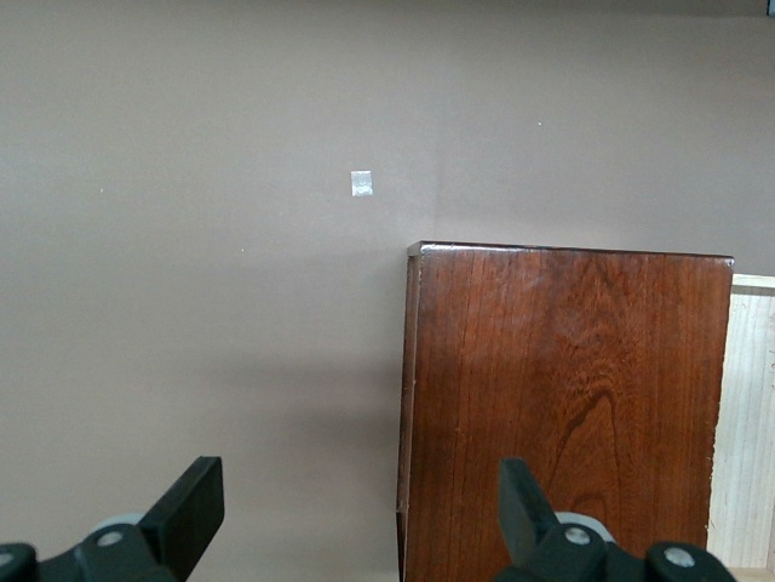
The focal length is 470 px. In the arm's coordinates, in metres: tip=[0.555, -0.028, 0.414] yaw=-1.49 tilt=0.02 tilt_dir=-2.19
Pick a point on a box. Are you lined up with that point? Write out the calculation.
Box: at (563, 400)
Where the gripper would land: (378, 313)
Error right in the image ≈ 0.153 m
Error up in the image ≈ -0.047 m
Image right, in the arm's axes = (cos(yaw), sin(yaw)) = (cos(-1.49), sin(-1.49)) = (0.081, -0.997)
Image up, in the arm's axes = (-sin(yaw), cos(yaw)) = (0.997, 0.081)
Move = error right × image right + error up × image up = 0.153 × (0.081, -0.997) + (-0.047) × (0.997, 0.081) = (-0.034, -0.156) m
New position = tip + move = (0.555, -0.028) + (-0.034, -0.156) = (0.521, -0.184) m
Distance to move = √((-0.034)² + (-0.156)²) = 0.160 m
Lined up (within 0.02 m)? 0.160 ≥ 0.02, so no
